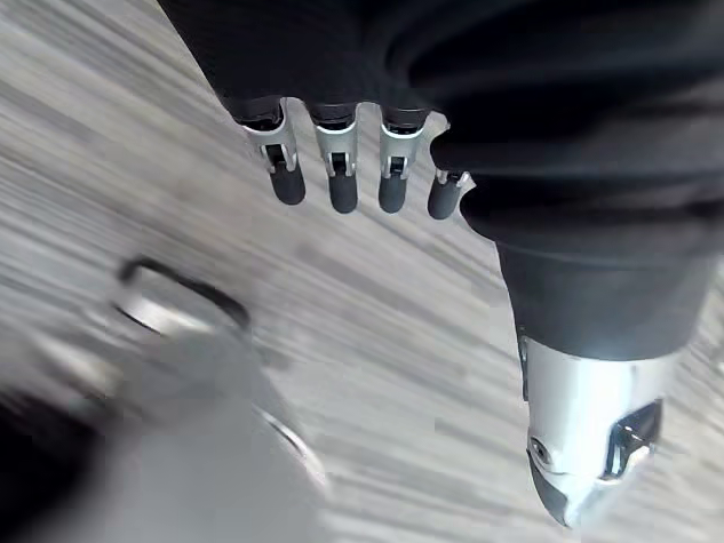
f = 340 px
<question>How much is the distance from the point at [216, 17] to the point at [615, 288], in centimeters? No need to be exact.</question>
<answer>10 cm</answer>
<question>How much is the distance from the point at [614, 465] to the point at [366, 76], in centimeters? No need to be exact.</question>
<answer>13 cm</answer>
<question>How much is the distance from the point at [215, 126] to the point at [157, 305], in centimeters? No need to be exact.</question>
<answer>25 cm</answer>
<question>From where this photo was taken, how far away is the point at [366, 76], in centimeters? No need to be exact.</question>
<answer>8 cm</answer>
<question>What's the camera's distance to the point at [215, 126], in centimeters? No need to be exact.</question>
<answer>48 cm</answer>
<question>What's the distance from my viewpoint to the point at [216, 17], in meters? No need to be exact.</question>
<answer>0.07 m</answer>
